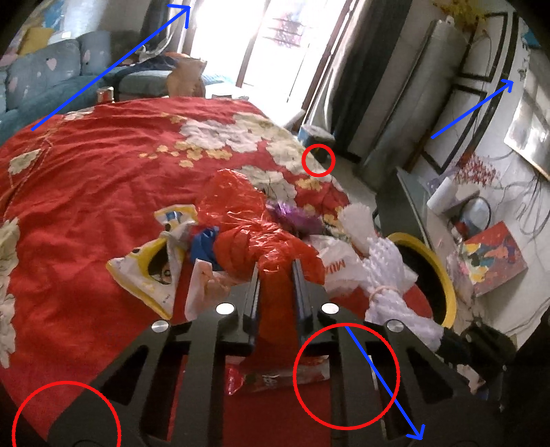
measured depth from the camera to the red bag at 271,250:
4.8 inches
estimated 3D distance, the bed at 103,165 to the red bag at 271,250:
11.3 inches
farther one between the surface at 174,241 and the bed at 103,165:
The bed at 103,165
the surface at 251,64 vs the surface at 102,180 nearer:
The surface at 102,180
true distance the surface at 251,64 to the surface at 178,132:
86.0 inches
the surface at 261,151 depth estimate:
14.7 inches
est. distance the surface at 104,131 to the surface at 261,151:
12.9 inches
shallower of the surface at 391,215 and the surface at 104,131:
The surface at 104,131
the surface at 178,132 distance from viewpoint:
14.1 inches
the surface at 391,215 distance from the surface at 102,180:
48.7 inches
